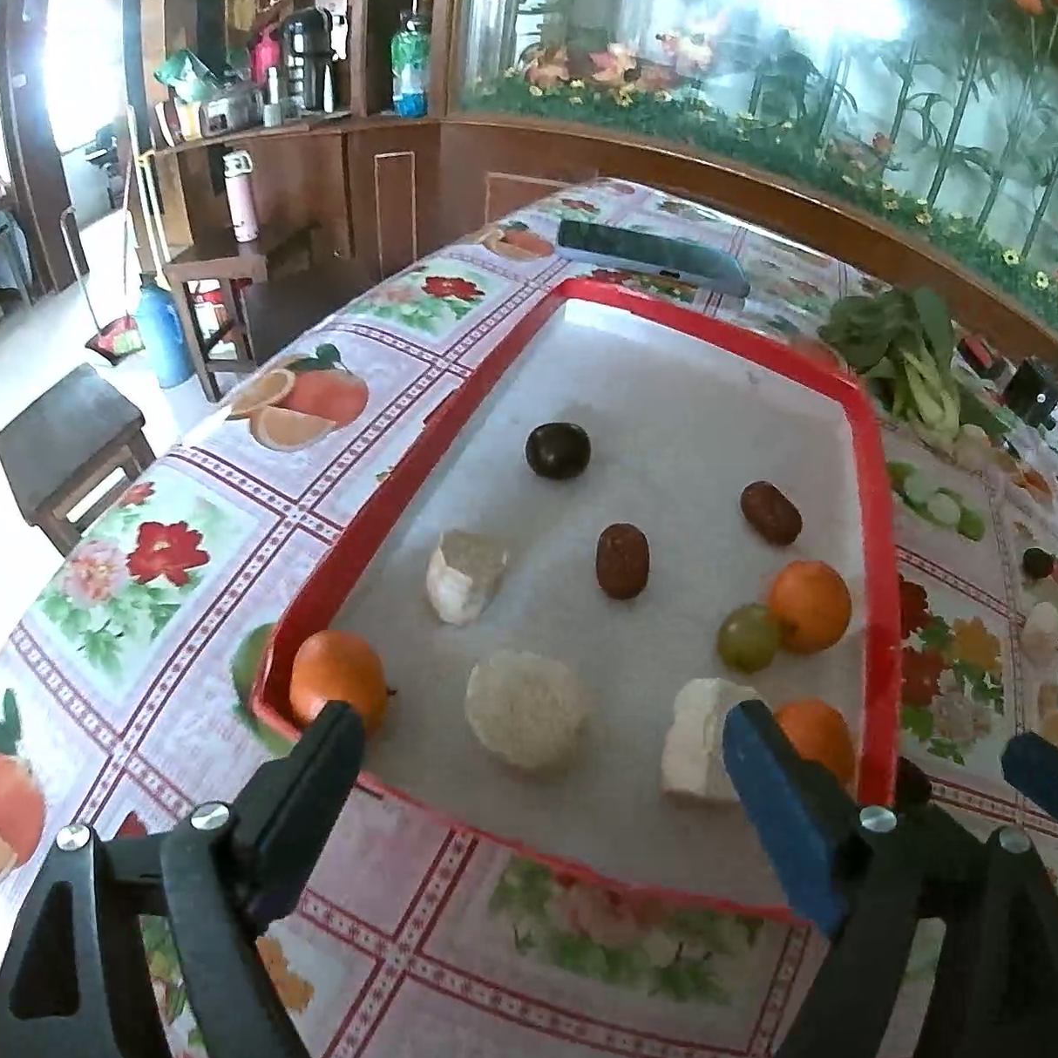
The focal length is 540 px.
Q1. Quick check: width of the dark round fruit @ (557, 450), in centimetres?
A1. Around 2.8 cm

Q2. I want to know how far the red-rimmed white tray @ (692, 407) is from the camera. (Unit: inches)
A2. Around 11.0 in

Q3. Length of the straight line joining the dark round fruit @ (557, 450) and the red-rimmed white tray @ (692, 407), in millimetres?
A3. Around 102 mm

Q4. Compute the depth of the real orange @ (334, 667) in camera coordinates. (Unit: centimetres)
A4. Around 14.5 cm

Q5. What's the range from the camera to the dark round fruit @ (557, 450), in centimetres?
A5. Around 22.4 cm

